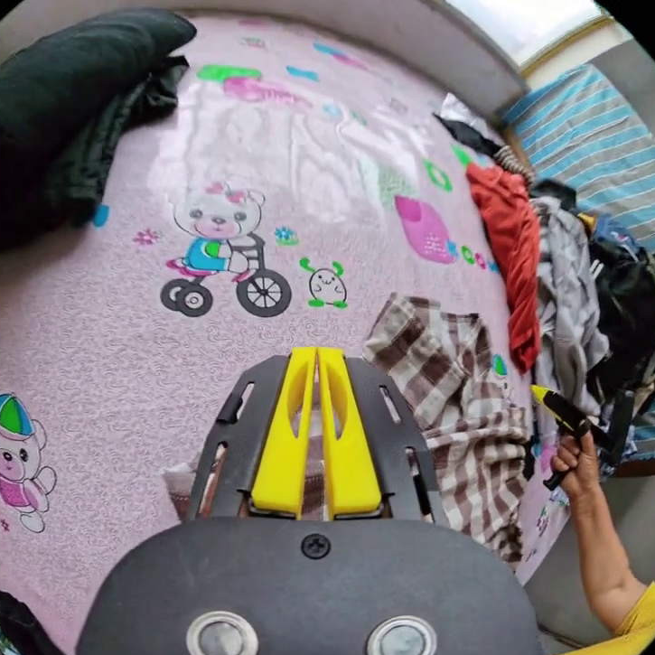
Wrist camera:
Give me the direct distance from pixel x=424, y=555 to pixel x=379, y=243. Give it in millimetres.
372 millimetres

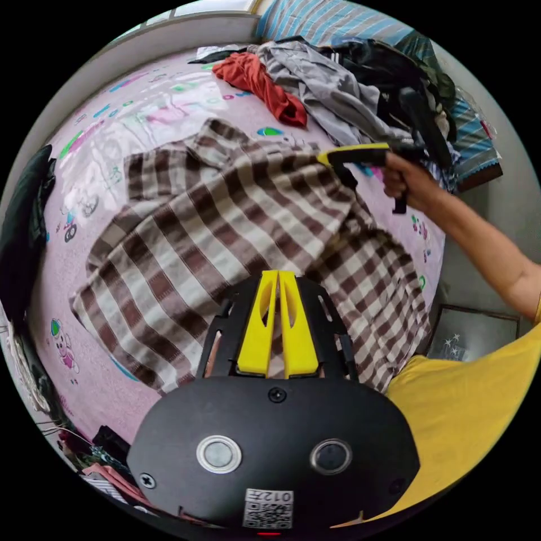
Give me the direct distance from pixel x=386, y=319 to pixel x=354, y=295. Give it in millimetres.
118 millimetres

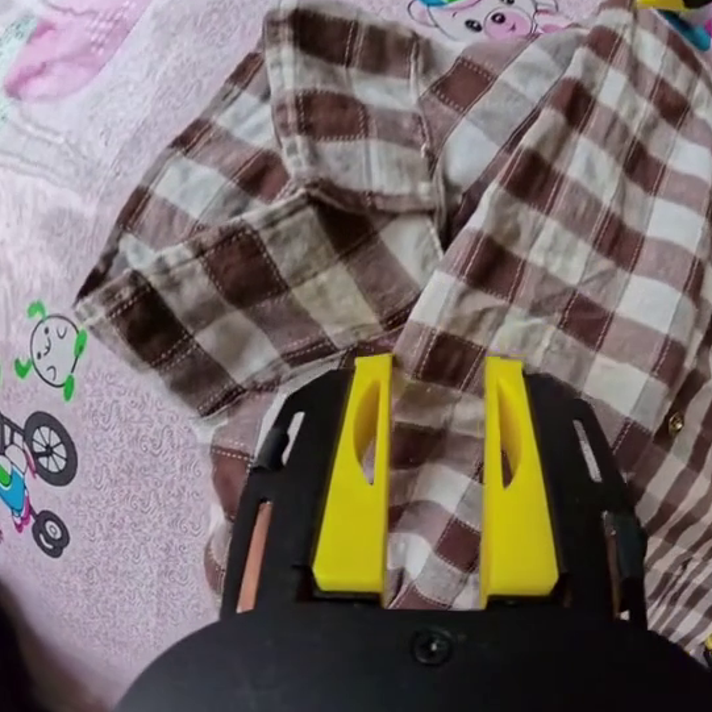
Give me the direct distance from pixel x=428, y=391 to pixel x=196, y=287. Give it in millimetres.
127 millimetres

